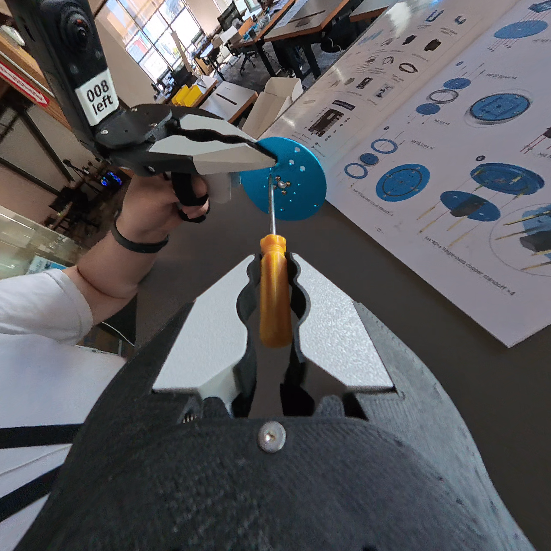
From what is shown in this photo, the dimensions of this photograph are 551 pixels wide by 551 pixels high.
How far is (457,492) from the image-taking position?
4.5 centimetres

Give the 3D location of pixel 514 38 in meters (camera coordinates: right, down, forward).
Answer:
(0.201, -0.199, 0.194)

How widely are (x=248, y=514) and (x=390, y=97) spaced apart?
0.325m

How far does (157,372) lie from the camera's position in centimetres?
6.8

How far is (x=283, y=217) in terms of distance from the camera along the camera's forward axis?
22.8cm

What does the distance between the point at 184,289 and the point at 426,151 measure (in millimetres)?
296

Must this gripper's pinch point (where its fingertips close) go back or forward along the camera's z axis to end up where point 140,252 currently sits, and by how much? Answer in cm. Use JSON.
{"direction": "forward", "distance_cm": 17.7}

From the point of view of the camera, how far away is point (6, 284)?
0.292 m

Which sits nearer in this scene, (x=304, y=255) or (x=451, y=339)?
(x=451, y=339)

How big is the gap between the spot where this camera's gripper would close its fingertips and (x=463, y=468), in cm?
12.5

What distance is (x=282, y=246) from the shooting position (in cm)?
14.0

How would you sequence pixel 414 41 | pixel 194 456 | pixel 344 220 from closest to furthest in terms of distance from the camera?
pixel 194 456, pixel 344 220, pixel 414 41

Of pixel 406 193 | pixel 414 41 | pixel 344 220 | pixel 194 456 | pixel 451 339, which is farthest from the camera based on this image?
pixel 414 41

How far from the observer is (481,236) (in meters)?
0.143

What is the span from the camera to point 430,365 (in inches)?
5.05

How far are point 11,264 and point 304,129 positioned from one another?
3.730m

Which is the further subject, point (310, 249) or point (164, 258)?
point (164, 258)

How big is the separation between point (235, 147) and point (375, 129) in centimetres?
15.6

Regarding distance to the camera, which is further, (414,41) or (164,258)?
(164,258)

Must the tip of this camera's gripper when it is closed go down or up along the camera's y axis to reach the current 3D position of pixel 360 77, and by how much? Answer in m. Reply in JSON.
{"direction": "up", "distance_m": 0.219}

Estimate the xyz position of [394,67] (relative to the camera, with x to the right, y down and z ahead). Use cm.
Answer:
(12.7, -22.1, 24.7)

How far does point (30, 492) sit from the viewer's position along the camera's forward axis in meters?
0.169

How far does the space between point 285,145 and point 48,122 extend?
7.536m

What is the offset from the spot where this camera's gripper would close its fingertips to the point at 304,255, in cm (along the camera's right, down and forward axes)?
(2.9, -0.6, 6.3)

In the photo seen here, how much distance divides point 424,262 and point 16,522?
1.071ft

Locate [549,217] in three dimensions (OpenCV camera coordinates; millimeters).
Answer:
(153, -32, 129)

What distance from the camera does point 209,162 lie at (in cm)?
18.2
